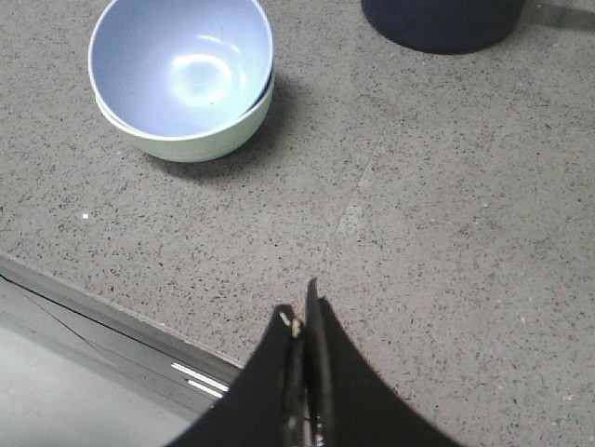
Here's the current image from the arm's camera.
1. Can you tell how far the spot at pixel (233, 61) is from the camera, in cm?
About 36.9 cm.
2. Which of these is closer to the viewer: the spot at pixel (329, 52) or the spot at pixel (218, 17)?
The spot at pixel (218, 17).
3. How far apart, point to point, are the spot at pixel (233, 61) and the spot at pixel (299, 110), in cm?
About 6.8 cm.
4. Is the distance from the camera to the spot at pixel (299, 110) greater than the distance to the spot at pixel (17, 238)? True or false?
True.
5. How far off is the spot at pixel (179, 209) from whoever took this picture, in cm?
About 34.4 cm.
